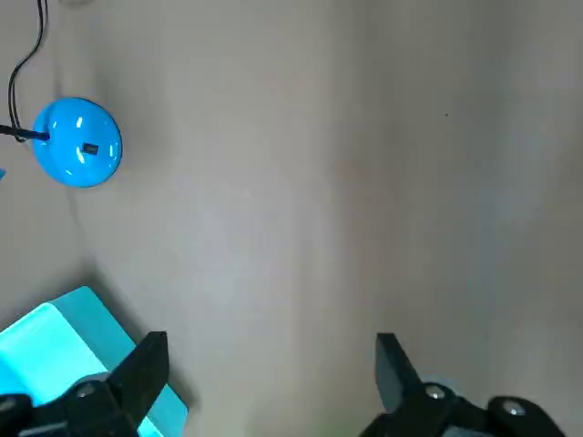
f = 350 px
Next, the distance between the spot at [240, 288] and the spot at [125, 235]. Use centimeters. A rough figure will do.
roughly 22 cm

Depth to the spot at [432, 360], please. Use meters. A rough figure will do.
roughly 0.64 m

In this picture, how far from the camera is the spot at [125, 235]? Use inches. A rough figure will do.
roughly 24 in

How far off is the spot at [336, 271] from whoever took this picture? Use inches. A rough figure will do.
roughly 24 in

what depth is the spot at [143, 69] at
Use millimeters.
roughly 552 mm

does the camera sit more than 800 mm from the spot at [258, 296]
no

